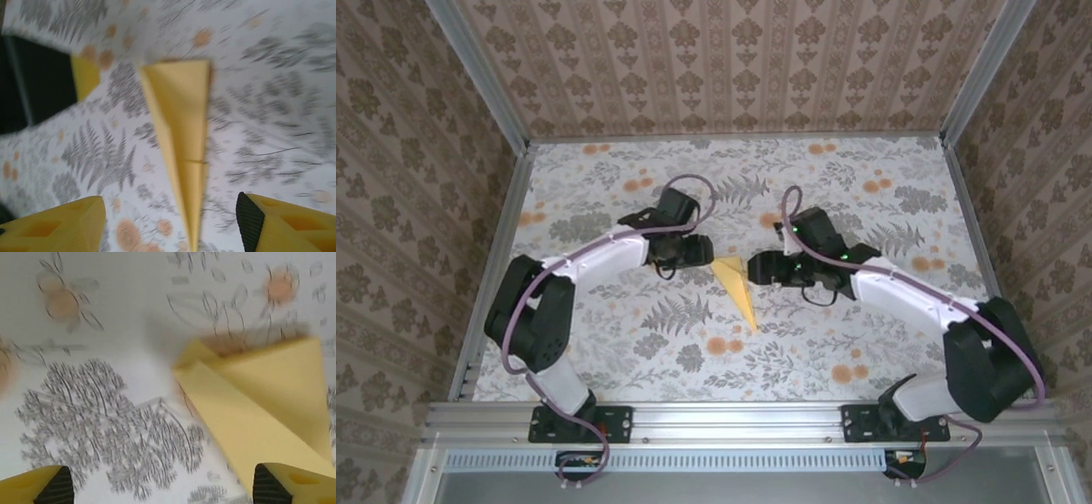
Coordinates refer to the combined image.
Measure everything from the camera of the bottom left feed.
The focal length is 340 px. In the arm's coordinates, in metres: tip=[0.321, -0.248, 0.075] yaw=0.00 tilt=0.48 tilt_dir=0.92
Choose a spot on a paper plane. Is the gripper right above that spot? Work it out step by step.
Paper plane: at (266, 397)
Where the gripper would land: (121, 422)
Gap right in the picture ≈ 0.064 m
Gap up in the picture ≈ 0.009 m
Picture right, in the arm's axes = (cos(yaw), sin(yaw)) = (cos(0.00), sin(0.00)) = (1.000, 0.000)
Picture up, in the arm's axes = (-sin(yaw), cos(yaw)) = (0.000, 1.000)
Move = gap right × picture right + gap up × picture up = 0.064 × (1.000, 0.000) + 0.009 × (0.000, 1.000) = (0.064, 0.009) m
New position = tip + move = (0.321, -0.248) + (0.064, 0.009) = (0.385, -0.239) m
Length of the move = √(0.064² + 0.009²) = 0.065 m
Lined up (within 0.02 m)? 0.065 ≥ 0.02, so no
